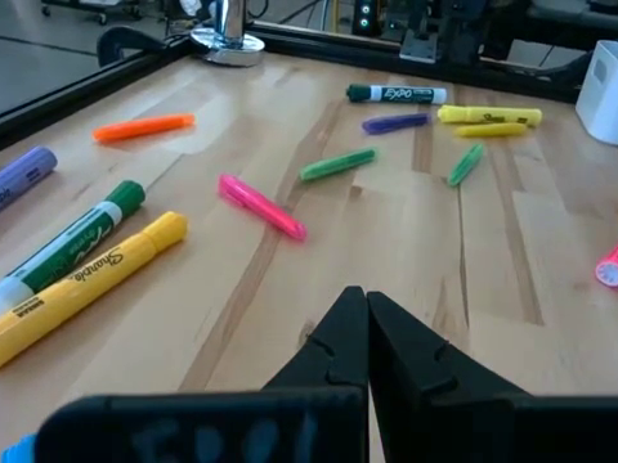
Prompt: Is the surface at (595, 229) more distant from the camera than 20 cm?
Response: yes

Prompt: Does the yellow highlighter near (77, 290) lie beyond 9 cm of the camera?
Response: yes

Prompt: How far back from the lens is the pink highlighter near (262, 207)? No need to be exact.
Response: 28 cm

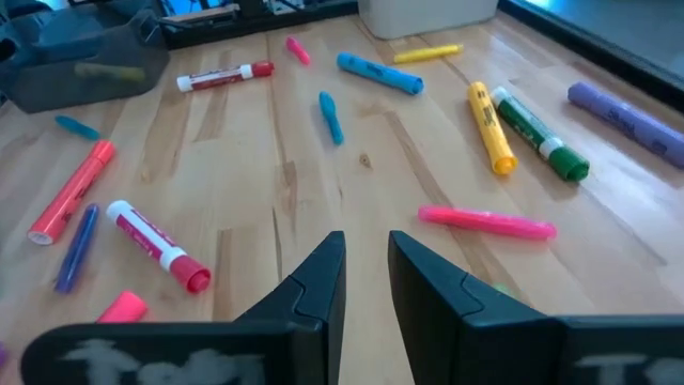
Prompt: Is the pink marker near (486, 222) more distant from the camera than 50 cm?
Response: no

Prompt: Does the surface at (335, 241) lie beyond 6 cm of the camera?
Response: yes

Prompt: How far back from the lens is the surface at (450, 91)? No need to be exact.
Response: 37 cm

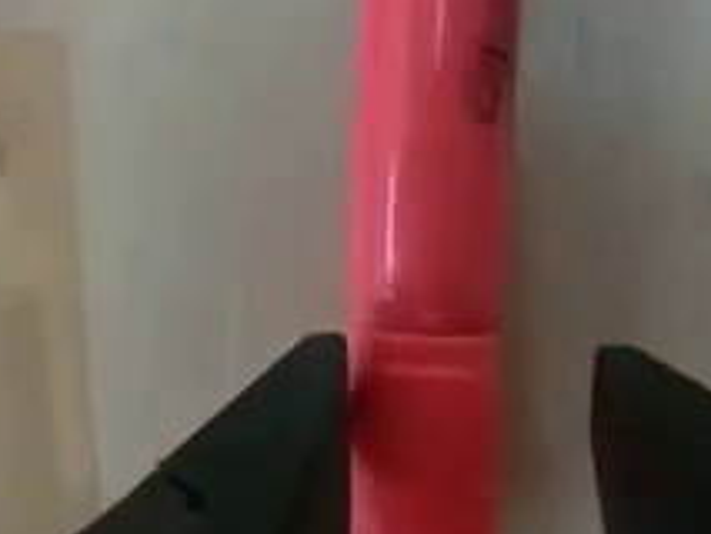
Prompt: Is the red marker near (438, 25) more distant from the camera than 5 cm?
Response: yes

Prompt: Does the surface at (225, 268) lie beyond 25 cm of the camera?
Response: no

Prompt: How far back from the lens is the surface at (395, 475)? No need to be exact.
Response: 11 cm

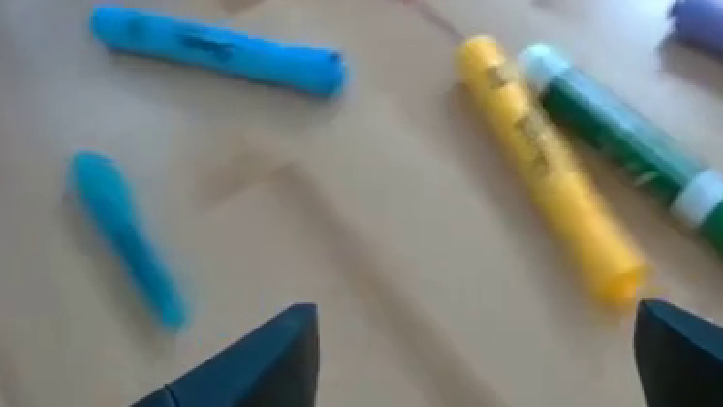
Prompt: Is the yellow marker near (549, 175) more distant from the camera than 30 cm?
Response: no

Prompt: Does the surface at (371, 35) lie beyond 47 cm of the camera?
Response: no

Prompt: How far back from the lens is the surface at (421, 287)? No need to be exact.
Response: 21 cm

